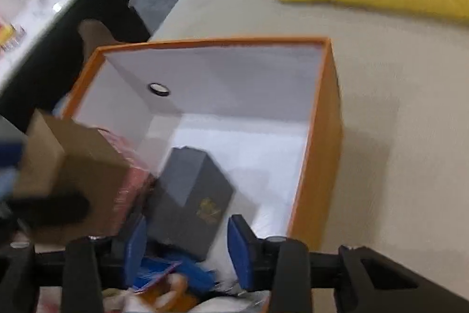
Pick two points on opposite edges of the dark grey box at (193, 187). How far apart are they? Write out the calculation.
Actual size ≈ 7.2 cm
Edges: (169, 246), (208, 154)
Apparent size = sqrt((208 - 169)^2 + (246 - 154)^2) = 100 px
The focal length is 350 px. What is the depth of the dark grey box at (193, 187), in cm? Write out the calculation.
Depth = focal length * actual size / apparent size = 350 * 7.2 / 100 = 25.2 cm
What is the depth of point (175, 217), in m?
0.241
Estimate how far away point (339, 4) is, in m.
0.373
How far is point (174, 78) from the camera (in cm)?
31.1
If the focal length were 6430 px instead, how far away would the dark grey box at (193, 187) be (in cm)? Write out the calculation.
Depth = focal length * actual size / apparent size = 6430 * 7.2 / 100 = 463.0 cm
